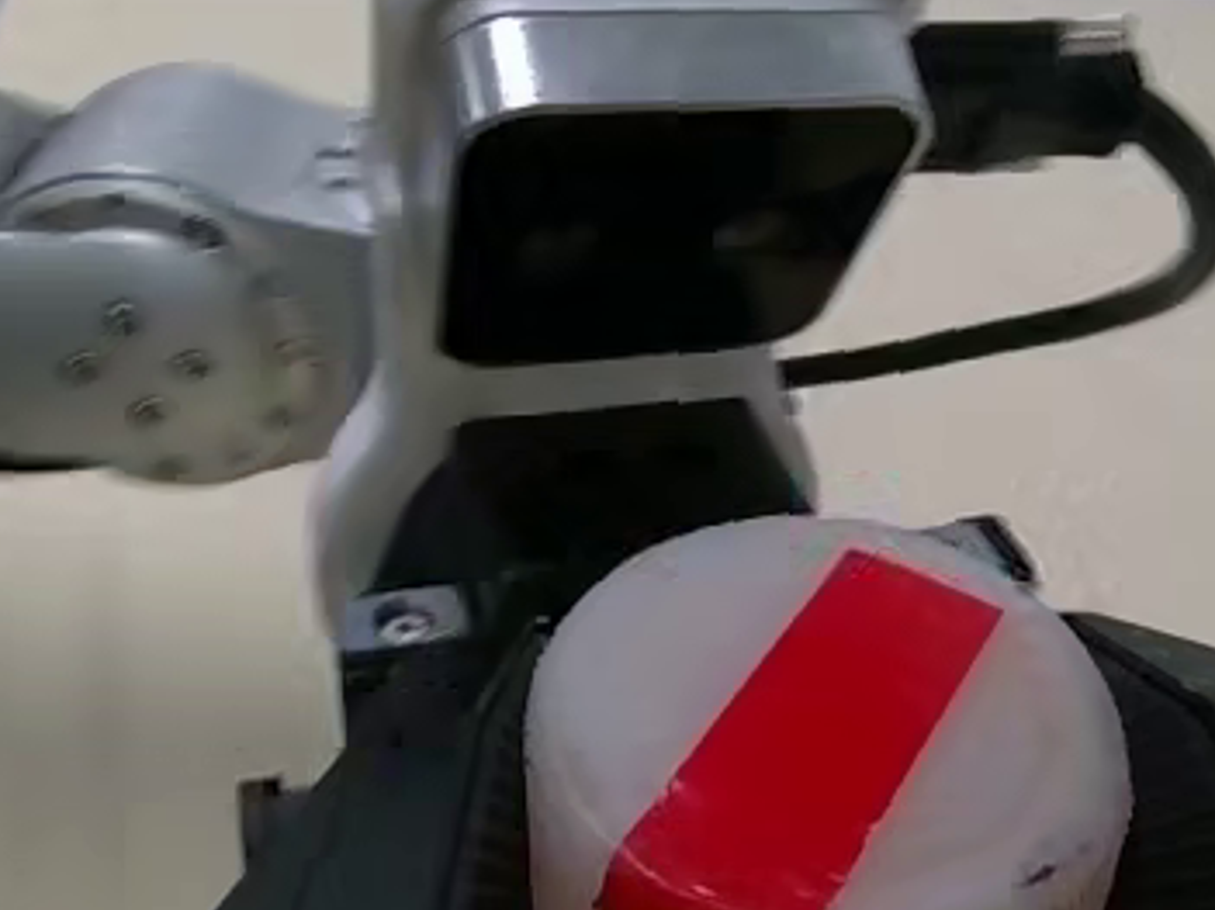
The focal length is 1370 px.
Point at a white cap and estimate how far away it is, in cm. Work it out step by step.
Location: (829, 759)
Opposite edges: (534, 833), (1123, 833)
Size in the image = 1123 - 534 = 589 px
Real size ~ 3.5 cm
Distance from the camera = focal length * real size / size in the image = 1370 * 3.5 / 589 = 8.1 cm
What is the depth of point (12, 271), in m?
0.20
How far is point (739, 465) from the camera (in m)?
0.15
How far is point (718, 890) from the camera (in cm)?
7.4
